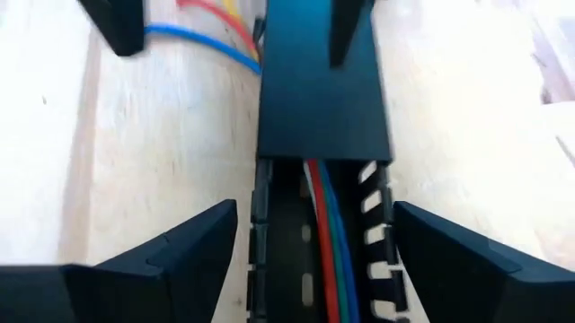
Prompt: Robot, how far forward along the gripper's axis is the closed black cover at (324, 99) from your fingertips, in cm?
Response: It's 2.1 cm.

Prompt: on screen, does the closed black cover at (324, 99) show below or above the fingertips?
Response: In the photo, the closed black cover at (324, 99) is above the fingertips.

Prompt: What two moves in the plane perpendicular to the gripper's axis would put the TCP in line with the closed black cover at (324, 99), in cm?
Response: Move the gripper 0.4 cm right and 4.0 cm up.

